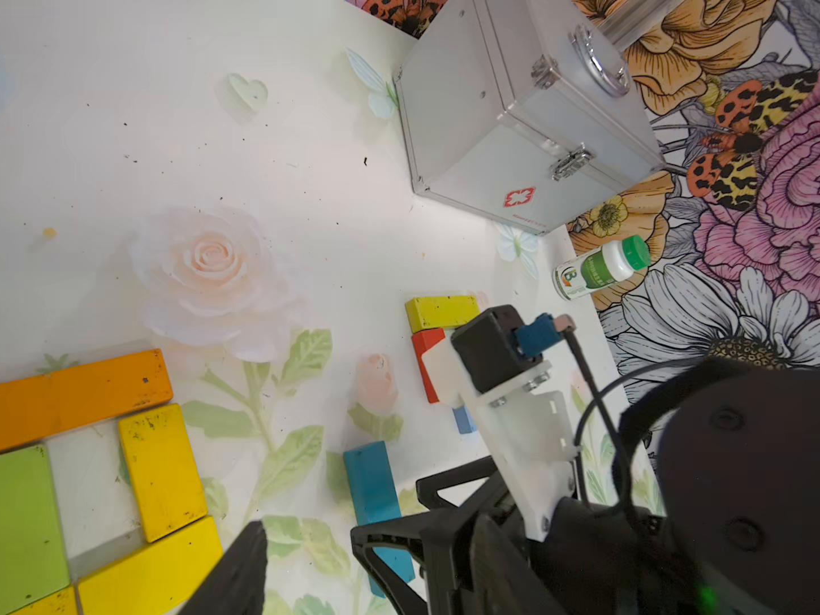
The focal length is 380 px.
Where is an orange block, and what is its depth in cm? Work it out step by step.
Position in the image: (54, 402)
Endpoints: (49, 373), (62, 432)
Span in the image = √((62 − 49)² + (432 − 373)²) = 60 px
Real span ≈ 2.8 cm
Depth = focal length × real span ÷ span in the image = 380 × 2.8 ÷ 60 = 17.7 cm
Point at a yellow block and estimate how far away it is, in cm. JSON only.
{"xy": [162, 469], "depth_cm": 20.1}
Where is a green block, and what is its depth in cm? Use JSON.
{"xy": [11, 532], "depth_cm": 16.3}
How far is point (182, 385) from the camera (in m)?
0.231
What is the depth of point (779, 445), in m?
0.093
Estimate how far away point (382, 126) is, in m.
0.424
